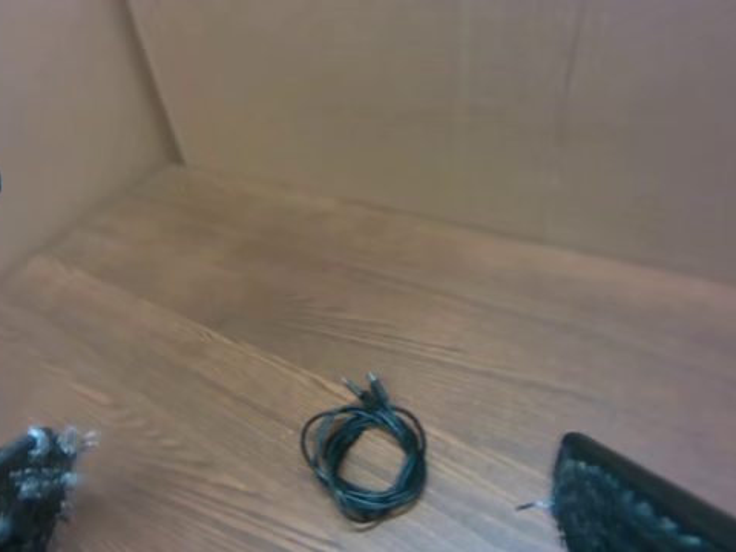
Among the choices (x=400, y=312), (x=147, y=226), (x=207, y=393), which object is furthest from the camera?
(x=147, y=226)

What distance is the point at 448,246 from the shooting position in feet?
2.722

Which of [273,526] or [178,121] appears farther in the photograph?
[178,121]

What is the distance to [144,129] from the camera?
1.114 meters

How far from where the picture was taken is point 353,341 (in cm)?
69.5

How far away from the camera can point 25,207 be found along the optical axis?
918mm

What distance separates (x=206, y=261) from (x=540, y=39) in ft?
2.012

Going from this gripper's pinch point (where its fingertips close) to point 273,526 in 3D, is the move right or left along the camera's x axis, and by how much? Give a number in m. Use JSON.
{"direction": "left", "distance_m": 0.090}

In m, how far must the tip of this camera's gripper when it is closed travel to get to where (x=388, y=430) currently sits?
0.516

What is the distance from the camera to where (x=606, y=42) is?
0.608 metres

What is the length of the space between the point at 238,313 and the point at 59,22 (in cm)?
68.3

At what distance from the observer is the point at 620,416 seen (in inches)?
22.82

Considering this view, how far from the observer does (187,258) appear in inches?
34.57

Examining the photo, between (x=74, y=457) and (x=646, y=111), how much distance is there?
0.829 meters

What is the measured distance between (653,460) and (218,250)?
702 millimetres

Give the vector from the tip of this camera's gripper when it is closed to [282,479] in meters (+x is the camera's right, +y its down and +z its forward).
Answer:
(-0.087, 0.196, 0.461)

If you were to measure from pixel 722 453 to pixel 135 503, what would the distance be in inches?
24.80

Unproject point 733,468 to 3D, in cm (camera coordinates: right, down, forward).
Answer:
(36.0, 19.1, 53.0)

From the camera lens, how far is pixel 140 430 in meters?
0.617

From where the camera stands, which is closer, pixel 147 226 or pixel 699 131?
pixel 699 131

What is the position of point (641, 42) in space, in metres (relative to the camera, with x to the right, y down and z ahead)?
(0.308, -0.265, 0.592)

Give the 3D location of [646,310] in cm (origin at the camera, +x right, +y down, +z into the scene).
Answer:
(36.3, 4.5, 69.0)

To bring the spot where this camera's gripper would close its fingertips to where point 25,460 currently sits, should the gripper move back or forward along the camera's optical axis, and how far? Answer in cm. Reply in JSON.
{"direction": "back", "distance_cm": 1.7}

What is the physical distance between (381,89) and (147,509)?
0.668m

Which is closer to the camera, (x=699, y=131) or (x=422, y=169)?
(x=699, y=131)

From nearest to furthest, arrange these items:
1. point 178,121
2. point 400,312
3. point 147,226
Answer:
point 400,312, point 147,226, point 178,121

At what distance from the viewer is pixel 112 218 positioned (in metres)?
1.011
